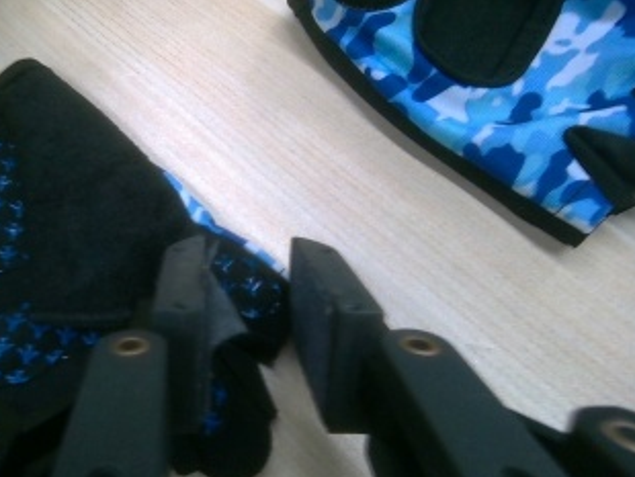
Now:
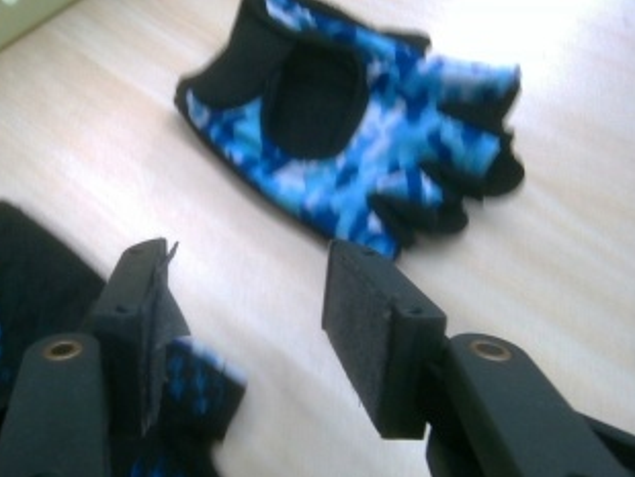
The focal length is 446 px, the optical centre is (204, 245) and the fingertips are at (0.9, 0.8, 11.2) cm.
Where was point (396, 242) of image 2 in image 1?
[611, 202]
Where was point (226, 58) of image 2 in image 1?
out of view
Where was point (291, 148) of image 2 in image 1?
[449, 65]
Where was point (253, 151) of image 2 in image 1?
[399, 65]
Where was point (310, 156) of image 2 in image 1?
[474, 76]
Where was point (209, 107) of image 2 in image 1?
[345, 3]
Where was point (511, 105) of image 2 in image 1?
out of view
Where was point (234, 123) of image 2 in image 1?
[377, 27]
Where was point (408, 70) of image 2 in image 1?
out of view
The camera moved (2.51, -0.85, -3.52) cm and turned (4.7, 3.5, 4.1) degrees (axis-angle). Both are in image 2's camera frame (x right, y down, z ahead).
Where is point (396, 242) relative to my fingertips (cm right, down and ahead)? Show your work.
Match in image 1: (611, 202)
Lens distortion: small
Corrected for the turn = (611, 202) rotated by (-4.7, -3.5, -4.1) degrees = (559, 214)
Disparity in x = 559 - 396 = 163 px
Pixels from centre = 559 - 204 = 355 px
Depth = (focal length * move right - pixels from centre * move ahead) / disparity = (446 * 2.51 - 355 * (-3.52)) / 163 = (1119.46 - (-1249.6)) / 163 = 2369.06 / 163 = 14.5 cm
Right of the camera = (x - centre x) * depth / focal length = (396 - 204) * 14.5 / 446 = 6.2 cm
Down from the camera = (y - centre y) * depth / focal length = (242 - 245) * 14.5 / 446 = -0.1 cm
Offset = (right, down, depth) - fingertips = (6.2, -0.1, 14.5) - (0.9, 0.8, 11.2) = (5.3, -0.9, 3.3) cm
Between the fingers? no
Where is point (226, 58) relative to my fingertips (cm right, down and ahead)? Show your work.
Match in image 1: out of view, so can't triangulate
Depth by eye: about 17.3 cm
Right of the camera = (x - centre x) * depth / focal length = (226 - 204) * 17.3 / 446 = 0.9 cm
Down from the camera = (y - centre y) * depth / focal length = (58 - 245) * 17.3 / 446 = -7.3 cm
Offset = (right, down, depth) - fingertips = (0.9, -7.3, 17.3) - (0.9, 0.8, 11.2) = (0.0, -8.1, 6.1) cm
Between the fingers? no
